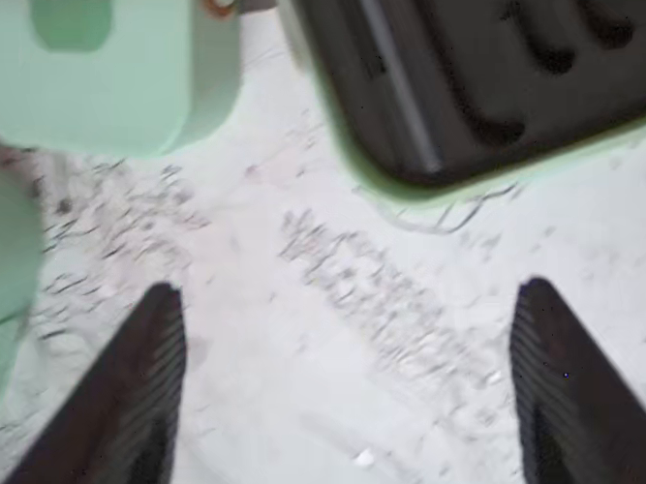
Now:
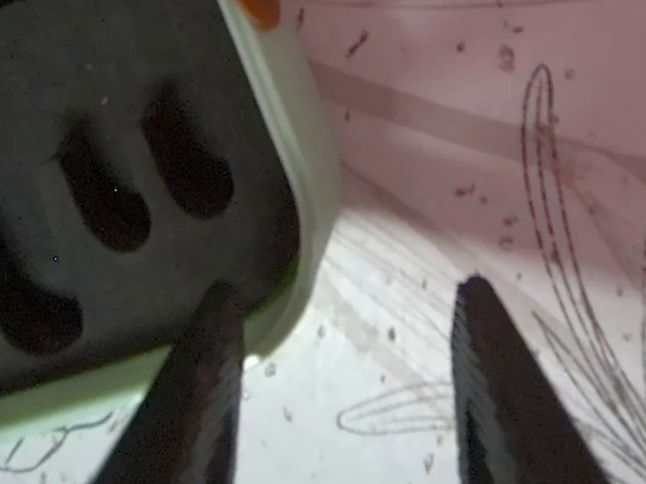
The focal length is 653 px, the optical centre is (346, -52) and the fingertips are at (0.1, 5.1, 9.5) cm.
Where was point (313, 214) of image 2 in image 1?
out of view
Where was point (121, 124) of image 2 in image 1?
out of view
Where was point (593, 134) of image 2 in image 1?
out of view
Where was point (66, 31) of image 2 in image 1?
out of view
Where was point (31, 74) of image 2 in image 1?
out of view
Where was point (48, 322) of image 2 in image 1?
[498, 126]
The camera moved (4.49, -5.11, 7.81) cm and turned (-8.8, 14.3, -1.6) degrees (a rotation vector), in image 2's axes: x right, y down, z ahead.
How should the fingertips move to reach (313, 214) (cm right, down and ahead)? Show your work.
Same point in image 1: out of view, so can't triangulate
Depth by eye ~ 10.0 cm
Right of the camera ~ -0.5 cm
Down from the camera ~ 3.8 cm
From the fingertips = (right, down, depth) - fingertips = (-0.5, 3.8, 10.0) - (0.1, 5.1, 9.5) = (-0.6, -1.3, 0.5) cm
Between the fingers? maybe
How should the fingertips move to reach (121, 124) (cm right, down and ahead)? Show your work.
Same point in image 1: out of view, so can't triangulate
Depth by eye ~ 10.8 cm
Right of the camera ~ -3.7 cm
Down from the camera ~ 2.7 cm
From the fingertips = (right, down, depth) - fingertips = (-3.7, 2.7, 10.8) - (0.1, 5.1, 9.5) = (-3.8, -2.4, 1.3) cm
Between the fingers? no
